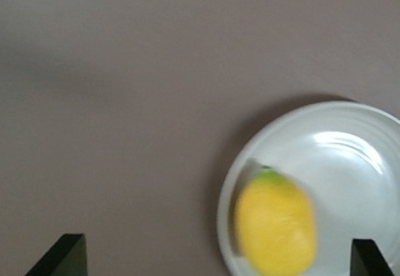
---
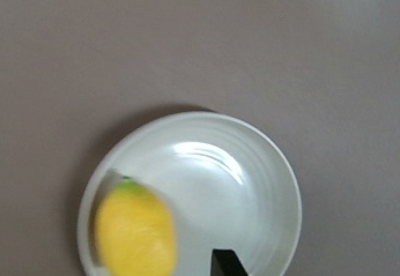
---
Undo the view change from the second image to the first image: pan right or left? Right
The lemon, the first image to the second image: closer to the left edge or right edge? Left edge
